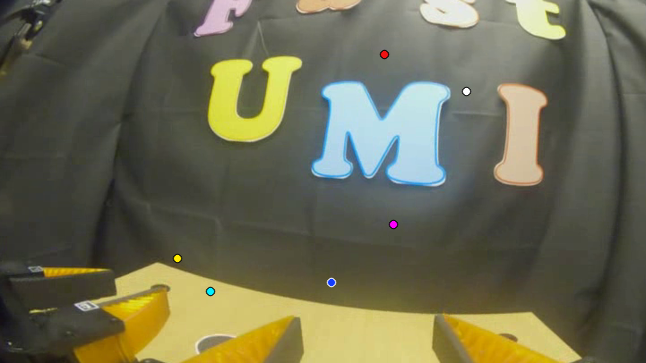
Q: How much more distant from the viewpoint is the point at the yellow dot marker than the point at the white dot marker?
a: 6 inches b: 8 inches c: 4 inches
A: b: 8 inches
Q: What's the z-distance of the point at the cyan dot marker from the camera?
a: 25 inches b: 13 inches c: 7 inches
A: a: 25 inches
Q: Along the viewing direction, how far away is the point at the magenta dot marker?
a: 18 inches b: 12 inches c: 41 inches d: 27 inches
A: d: 27 inches
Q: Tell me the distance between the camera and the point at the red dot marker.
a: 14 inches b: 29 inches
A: b: 29 inches
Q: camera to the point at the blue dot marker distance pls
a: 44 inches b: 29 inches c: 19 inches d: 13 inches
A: b: 29 inches
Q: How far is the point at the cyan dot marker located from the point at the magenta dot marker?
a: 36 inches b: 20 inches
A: b: 20 inches
